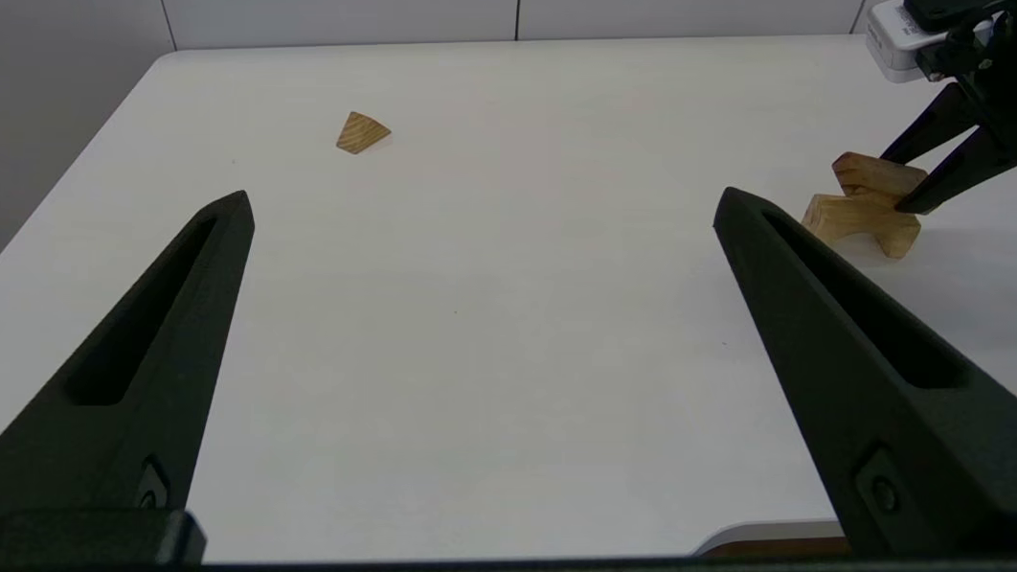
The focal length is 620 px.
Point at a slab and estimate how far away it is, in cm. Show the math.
Position in the image: (872, 172)
Endpoints: (832, 169), (914, 190)
Span in the image = sqrt((914 - 832)**2 + (190 - 169)**2) = 85 px
Physical span ~ 5.0 cm
Depth = focal length * physical span / span in the image = 620 * 5.0 / 85 = 36.5 cm
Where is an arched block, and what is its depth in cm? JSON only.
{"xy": [853, 219], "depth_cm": 40.4}
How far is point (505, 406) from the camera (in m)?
0.33
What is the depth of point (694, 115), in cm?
57.6
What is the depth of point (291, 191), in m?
0.49
